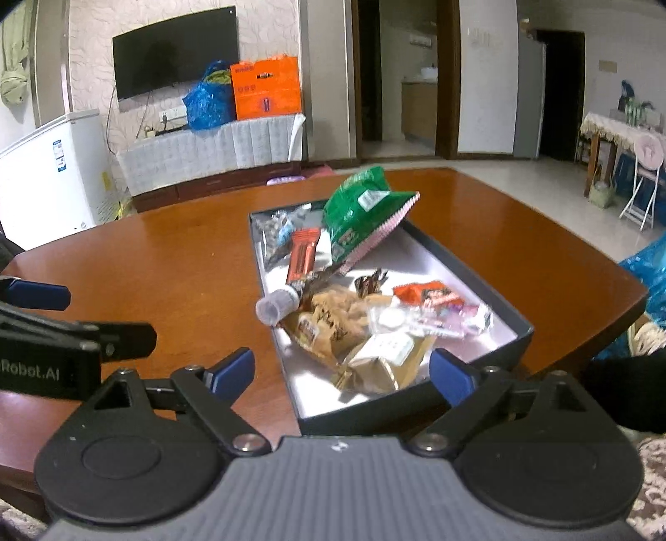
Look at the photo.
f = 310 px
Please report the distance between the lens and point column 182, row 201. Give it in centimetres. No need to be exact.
182cm
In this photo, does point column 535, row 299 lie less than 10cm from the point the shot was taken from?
Nope
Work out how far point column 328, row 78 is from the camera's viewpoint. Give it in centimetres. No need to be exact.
197cm
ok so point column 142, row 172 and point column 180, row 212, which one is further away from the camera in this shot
Point column 142, row 172
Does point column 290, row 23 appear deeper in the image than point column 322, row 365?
Yep
